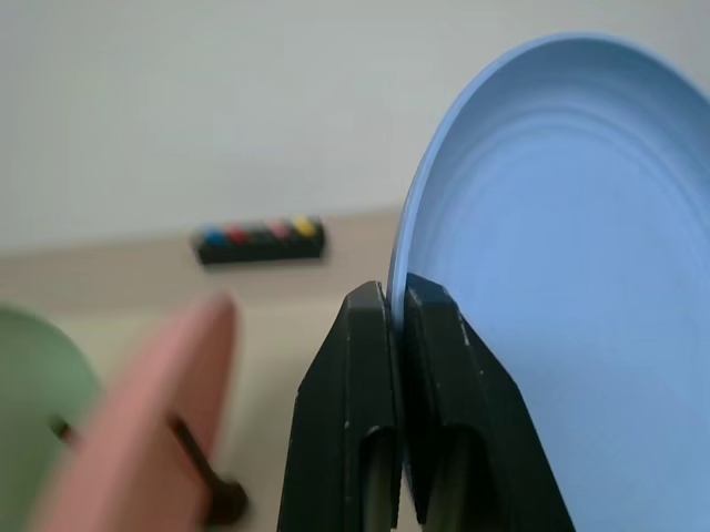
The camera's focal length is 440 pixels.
The depth of the blue plate near x=566, y=255 is 142 millimetres.
The surface at x=631, y=228 sits 157 millimetres from the camera.
Seen from the camera, the surface at x=585, y=321 lies at a depth of 140 millimetres.
The depth of the surface at x=208, y=323 is 207 millimetres.
